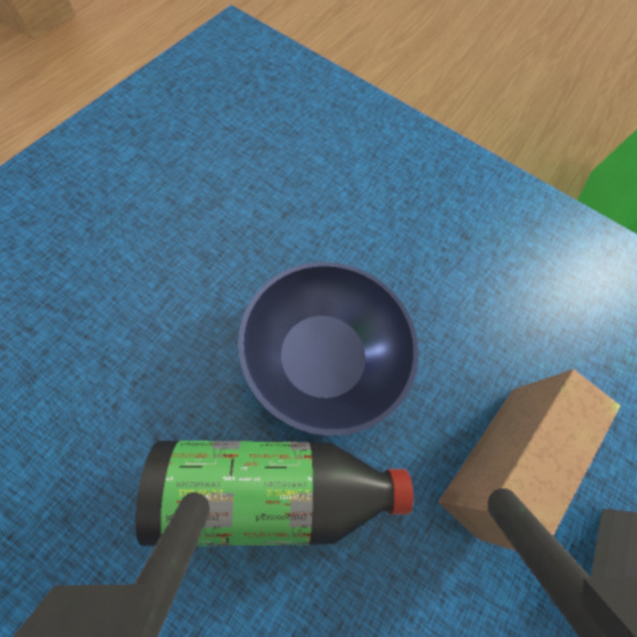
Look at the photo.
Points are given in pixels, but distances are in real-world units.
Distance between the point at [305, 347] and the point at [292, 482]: 124 millimeters
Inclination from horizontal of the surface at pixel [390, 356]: 49 deg
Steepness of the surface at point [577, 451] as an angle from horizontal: 0 deg
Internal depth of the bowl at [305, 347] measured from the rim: 39 millimeters
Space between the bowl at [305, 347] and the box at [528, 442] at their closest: 77 millimeters
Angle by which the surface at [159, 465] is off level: 30 deg
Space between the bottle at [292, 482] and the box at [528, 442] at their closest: 37 millimeters
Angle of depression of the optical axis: 67 deg
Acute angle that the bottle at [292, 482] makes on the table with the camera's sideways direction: 0 deg
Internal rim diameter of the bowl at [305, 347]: 135 millimeters
